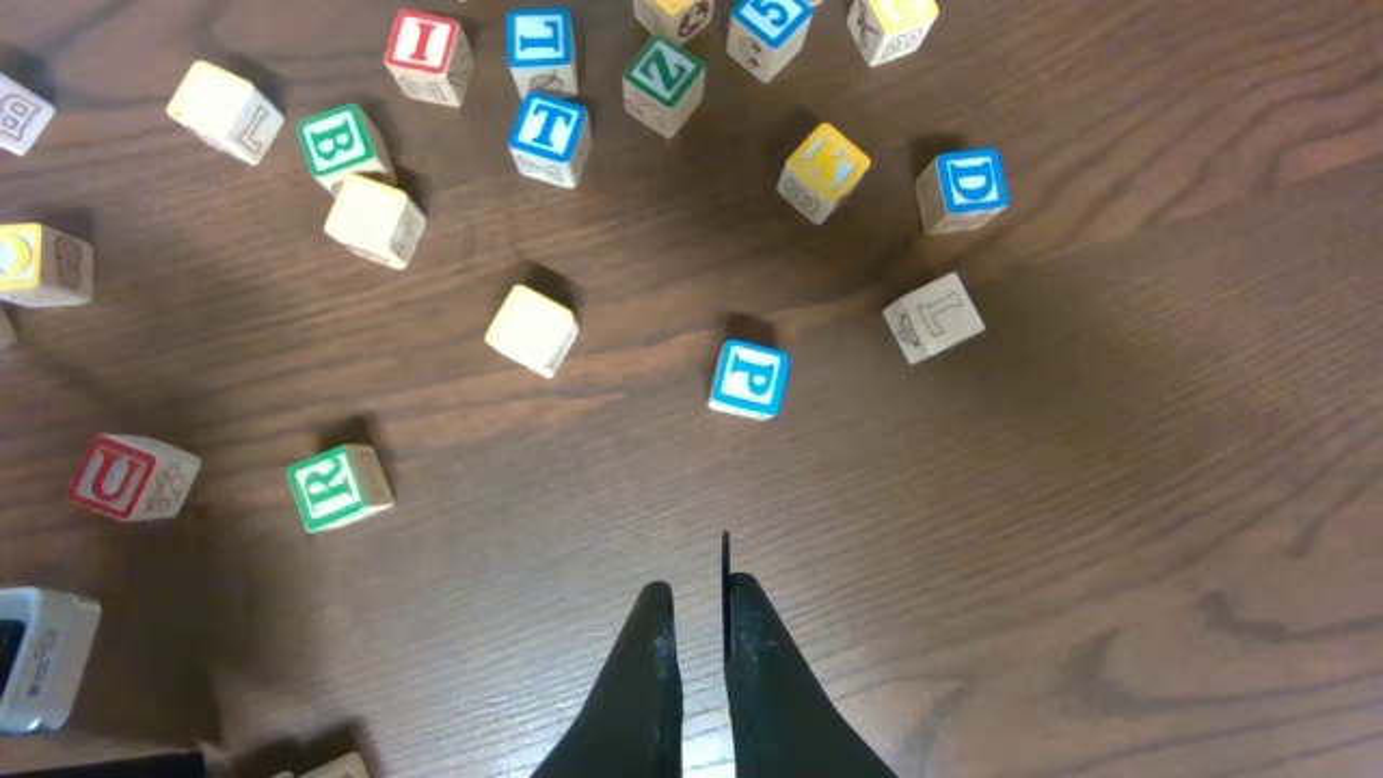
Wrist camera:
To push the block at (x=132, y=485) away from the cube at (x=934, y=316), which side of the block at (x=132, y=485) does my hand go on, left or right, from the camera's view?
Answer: right
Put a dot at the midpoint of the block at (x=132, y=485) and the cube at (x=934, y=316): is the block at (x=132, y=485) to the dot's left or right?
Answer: left
